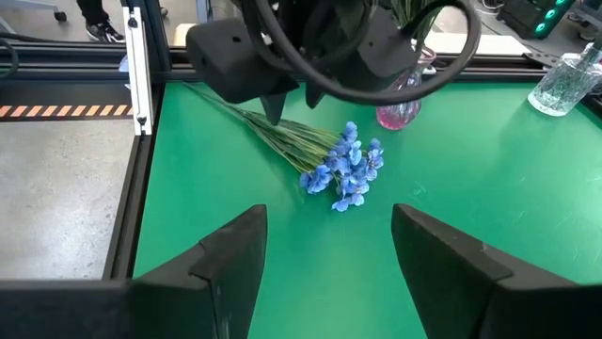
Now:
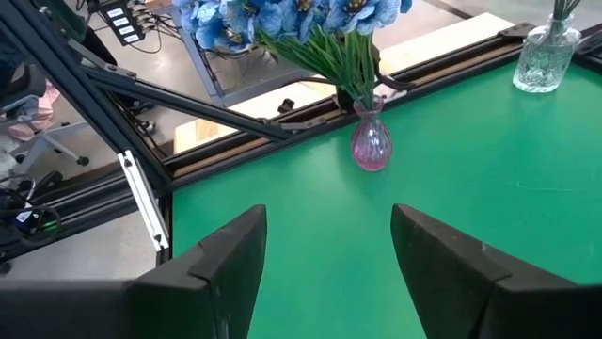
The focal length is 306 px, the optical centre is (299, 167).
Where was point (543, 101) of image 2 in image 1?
[548, 122]
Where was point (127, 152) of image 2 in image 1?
[136, 9]
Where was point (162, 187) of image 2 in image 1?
[157, 71]
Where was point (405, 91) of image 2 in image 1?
[435, 71]
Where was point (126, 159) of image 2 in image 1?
[132, 18]
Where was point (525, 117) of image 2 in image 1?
[532, 130]
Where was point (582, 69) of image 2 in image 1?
[586, 109]
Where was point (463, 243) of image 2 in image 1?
on the gripper
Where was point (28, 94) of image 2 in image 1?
out of view
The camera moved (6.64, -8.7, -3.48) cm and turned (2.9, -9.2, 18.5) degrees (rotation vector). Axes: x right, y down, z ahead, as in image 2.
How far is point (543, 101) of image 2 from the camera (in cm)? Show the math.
Same point in image 1: (548, 122)
Lens distortion: small
Corrected for the turn = (548, 122) rotated by (-2.9, 9.2, -18.5) degrees = (607, 36)
Disparity in y = 36 − 101 = -65 px
Pixels from centre = 36 − 167 = -131 px
Depth = (focal length × move down − pixels from centre × move ahead) / disparity = (306 × (-8.7) − (-131) × (-3.48)) / (-65) = (-2662.2 − 455.88) / (-65) = -3118.08 / (-65) = 48.0 cm
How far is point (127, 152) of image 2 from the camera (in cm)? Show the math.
Same point in image 1: (136, 9)
Lens distortion: small
Corrected for the turn = (136, 9) rotated by (-2.9, 9.2, -18.5) degrees = (162, 85)
Disparity in y = 85 − 152 = -67 px
Pixels from centre = 85 − 167 = -82 px
Depth = (focal length × move down − pixels from centre × move ahead) / disparity = (306 × (-8.7) − (-82) × (-3.48)) / (-67) = (-2662.2 − 285.36) / (-67) = -2947.56 / (-67) = 44.0 cm
